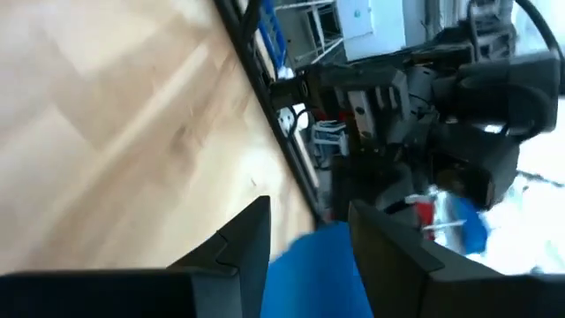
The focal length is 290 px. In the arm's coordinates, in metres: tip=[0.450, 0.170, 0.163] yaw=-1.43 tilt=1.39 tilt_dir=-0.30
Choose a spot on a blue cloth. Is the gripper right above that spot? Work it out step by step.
Blue cloth: pixel (314, 288)
Going straight down, the gripper lands at: (22, 272)
Offset right in the picture ≈ 0.061 m
Offset up in the picture ≈ -0.009 m
Picture right, in the arm's axes = (cos(yaw), sin(yaw)) = (cos(-1.43), sin(-1.43)) = (0.140, -0.990)
Picture up, in the arm's axes = (-sin(yaw), cos(yaw)) = (0.990, 0.140)
Move = offset right × picture right + offset up × picture up = 0.061 × (0.140, -0.990) + (-0.009) × (0.990, 0.140) = (0.000, -0.062) m
New position = tip + move = (0.450, 0.170) + (0.000, -0.062) = (0.450, 0.108) m
Length of the move = √(0.000² + (-0.062)²) = 0.062 m
Lined up (within 0.02 m)? 0.062 ≥ 0.02, so no
